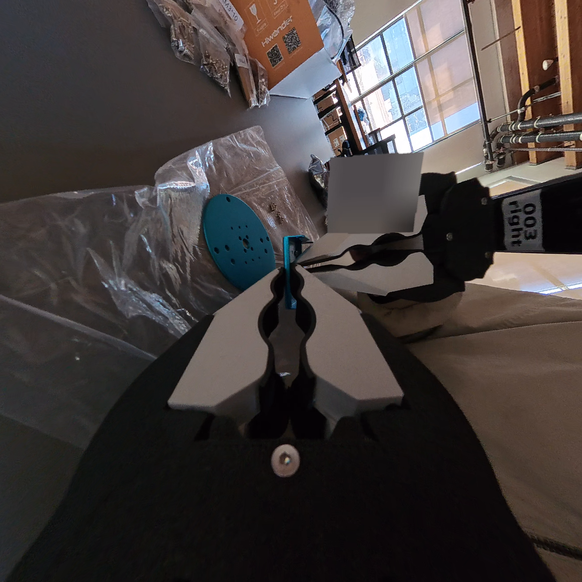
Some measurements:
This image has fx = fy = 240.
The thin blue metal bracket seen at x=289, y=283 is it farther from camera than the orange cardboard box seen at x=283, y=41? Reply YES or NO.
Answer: NO.
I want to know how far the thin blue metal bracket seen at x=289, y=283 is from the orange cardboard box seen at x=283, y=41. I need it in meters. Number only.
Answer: 0.323
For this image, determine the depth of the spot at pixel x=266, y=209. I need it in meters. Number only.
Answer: 0.241
